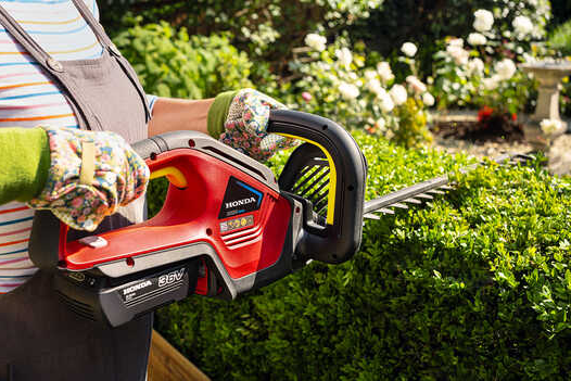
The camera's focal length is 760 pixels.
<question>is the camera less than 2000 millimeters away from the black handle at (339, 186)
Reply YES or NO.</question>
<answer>YES</answer>
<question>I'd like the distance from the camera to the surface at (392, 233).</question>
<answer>approximately 1329 millimeters</answer>
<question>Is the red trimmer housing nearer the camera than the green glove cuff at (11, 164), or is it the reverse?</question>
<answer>the green glove cuff</answer>
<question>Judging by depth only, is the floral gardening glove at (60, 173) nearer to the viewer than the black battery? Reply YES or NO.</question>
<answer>YES</answer>
